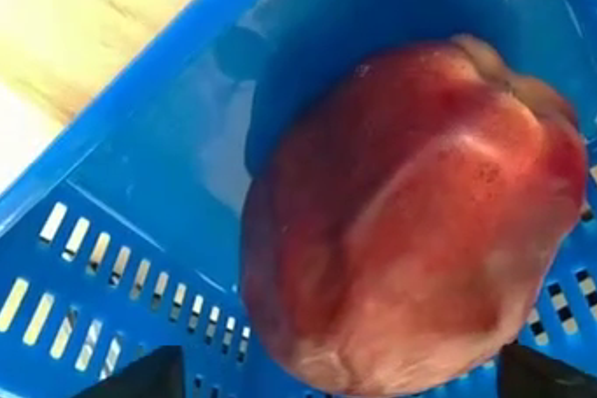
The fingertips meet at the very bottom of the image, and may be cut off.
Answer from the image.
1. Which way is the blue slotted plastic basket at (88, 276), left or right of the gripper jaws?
left
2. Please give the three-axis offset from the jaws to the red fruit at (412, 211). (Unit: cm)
1 right / 3 up / 1 back
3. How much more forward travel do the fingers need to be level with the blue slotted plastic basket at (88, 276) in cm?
4
